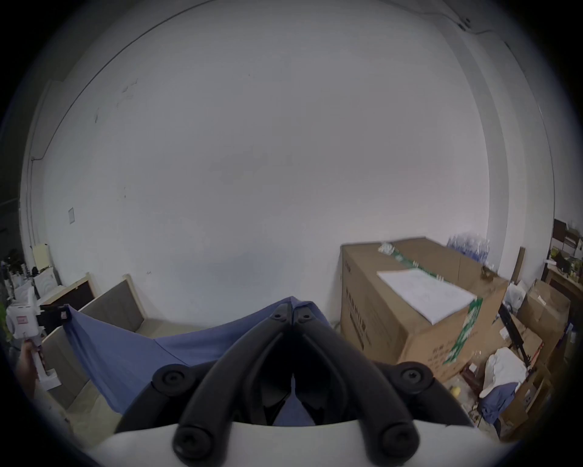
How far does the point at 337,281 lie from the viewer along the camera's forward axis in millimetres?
908

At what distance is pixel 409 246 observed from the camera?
29.41 inches

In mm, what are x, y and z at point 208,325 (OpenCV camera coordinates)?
(-567, 626, 990)

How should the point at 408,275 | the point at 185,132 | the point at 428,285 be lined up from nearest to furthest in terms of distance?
1. the point at 428,285
2. the point at 408,275
3. the point at 185,132

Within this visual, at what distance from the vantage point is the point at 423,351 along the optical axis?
28.3cm

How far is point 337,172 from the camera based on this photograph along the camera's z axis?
0.772 meters

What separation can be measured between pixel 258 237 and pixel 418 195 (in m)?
0.905

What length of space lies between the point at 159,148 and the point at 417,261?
142.8 centimetres

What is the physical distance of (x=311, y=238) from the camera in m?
0.852

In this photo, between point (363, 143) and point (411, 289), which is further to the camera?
point (363, 143)

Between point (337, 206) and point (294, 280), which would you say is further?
point (294, 280)

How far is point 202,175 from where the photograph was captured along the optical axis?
2.553ft

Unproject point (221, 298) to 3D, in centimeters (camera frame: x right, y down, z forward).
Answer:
(-41.6, 38.4, 93.7)

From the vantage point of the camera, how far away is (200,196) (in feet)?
2.635

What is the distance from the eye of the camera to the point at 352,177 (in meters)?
0.776

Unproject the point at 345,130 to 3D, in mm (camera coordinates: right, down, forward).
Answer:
(261, -499, 718)

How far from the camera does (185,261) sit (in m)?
0.887

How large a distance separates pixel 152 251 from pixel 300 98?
4.030 feet

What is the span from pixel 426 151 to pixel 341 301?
1.005m

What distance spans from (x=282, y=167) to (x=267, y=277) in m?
0.566

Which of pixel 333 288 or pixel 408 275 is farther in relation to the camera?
pixel 333 288

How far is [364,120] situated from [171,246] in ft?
4.166

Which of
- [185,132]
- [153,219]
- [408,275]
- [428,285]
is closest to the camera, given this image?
[428,285]
